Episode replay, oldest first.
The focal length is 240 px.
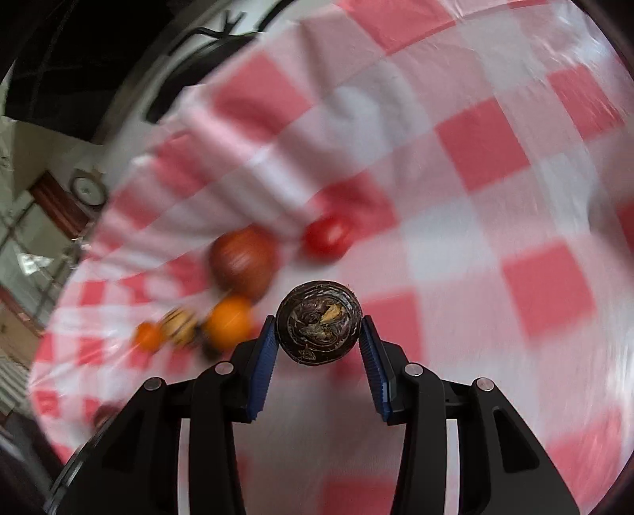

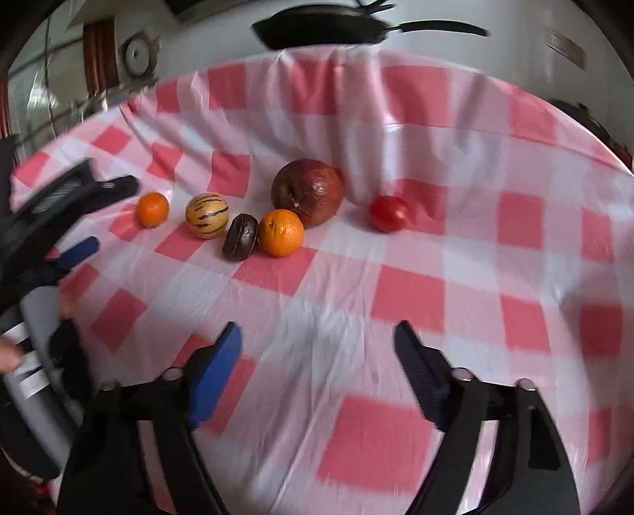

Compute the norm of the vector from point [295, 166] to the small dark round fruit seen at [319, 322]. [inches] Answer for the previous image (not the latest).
Around 4.5 inches.

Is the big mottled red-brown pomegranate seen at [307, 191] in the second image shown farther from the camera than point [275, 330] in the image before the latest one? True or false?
True.

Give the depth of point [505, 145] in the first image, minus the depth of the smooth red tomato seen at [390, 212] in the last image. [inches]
-3.8 inches.

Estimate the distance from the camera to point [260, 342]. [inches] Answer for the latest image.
Around 5.9 inches.

